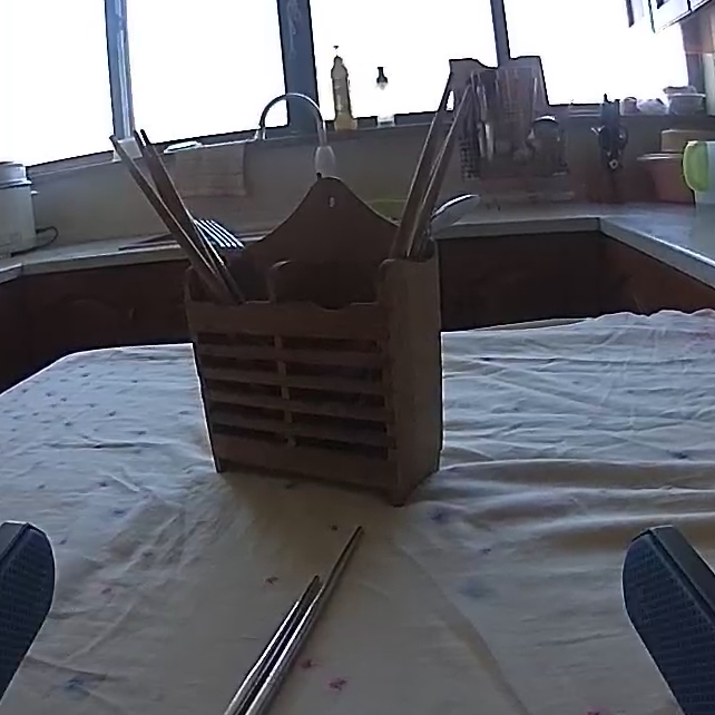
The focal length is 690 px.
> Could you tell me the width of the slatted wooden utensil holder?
The width across the slatted wooden utensil holder works out to 15.4 cm.
